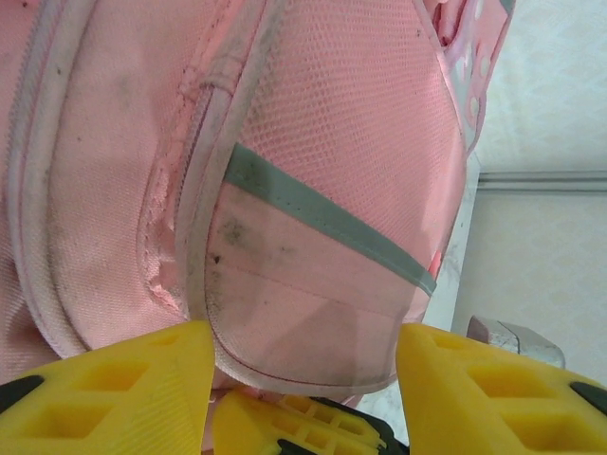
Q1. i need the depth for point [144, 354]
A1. 0.073 m

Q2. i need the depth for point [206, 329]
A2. 0.088 m

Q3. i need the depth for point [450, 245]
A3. 0.622 m

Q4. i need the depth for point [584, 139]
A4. 0.564 m

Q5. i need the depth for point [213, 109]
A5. 0.093 m

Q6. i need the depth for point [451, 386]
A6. 0.063 m

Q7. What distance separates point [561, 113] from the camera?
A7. 0.527 m

